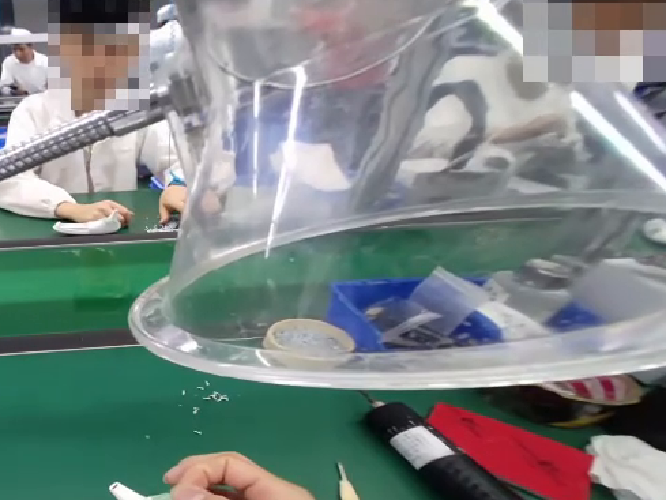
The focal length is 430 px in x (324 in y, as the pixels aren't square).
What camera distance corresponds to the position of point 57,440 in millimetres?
269

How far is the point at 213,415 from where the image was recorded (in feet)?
1.169

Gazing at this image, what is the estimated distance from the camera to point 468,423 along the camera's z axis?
17.50 inches

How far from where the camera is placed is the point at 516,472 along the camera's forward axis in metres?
0.397

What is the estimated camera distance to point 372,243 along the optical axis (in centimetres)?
103.6

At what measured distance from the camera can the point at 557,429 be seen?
0.479 metres

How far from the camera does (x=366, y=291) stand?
1.743ft

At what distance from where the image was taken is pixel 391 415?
0.395 meters

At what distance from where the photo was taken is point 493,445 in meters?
0.422
